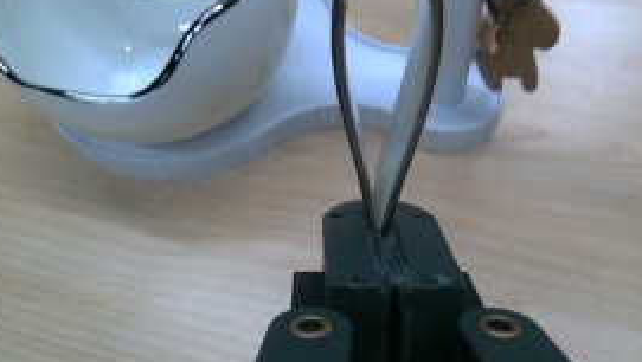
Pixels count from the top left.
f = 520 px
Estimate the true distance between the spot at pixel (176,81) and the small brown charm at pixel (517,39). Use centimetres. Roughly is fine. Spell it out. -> fourteen centimetres
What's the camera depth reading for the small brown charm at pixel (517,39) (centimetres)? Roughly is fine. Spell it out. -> twenty-one centimetres
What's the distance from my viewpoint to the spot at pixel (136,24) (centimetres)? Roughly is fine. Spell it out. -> twenty-seven centimetres
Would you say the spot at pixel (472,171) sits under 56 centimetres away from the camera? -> yes
